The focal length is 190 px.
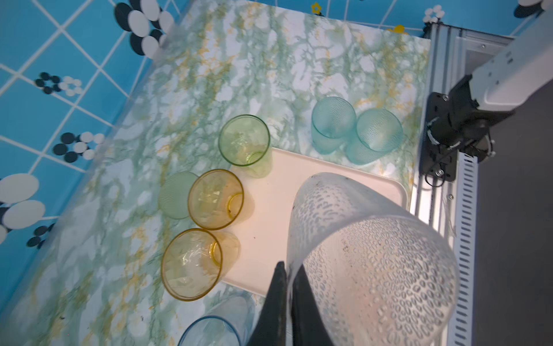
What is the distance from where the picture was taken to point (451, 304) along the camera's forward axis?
0.098 metres

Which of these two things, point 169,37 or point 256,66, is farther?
point 169,37

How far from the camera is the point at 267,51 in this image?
543mm

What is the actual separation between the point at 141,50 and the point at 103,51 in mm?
97

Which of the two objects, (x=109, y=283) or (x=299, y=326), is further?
(x=109, y=283)

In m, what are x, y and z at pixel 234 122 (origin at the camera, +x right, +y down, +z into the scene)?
(-0.085, -0.064, 0.325)

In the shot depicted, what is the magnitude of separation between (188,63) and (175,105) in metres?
0.125

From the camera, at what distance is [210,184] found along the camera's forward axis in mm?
304

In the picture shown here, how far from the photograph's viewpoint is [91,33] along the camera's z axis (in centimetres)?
42.8

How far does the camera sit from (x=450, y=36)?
0.534 m

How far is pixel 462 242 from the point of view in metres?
0.388

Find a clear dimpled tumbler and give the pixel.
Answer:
(374, 254)

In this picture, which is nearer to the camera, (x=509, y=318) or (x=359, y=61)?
(x=509, y=318)

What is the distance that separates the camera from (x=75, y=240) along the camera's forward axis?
0.412 m

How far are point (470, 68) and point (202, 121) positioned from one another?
0.703 meters

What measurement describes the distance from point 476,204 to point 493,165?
98 millimetres

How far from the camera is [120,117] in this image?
52.5 cm

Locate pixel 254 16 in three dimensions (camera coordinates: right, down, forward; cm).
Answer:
(-9.5, -41.2, 58.4)
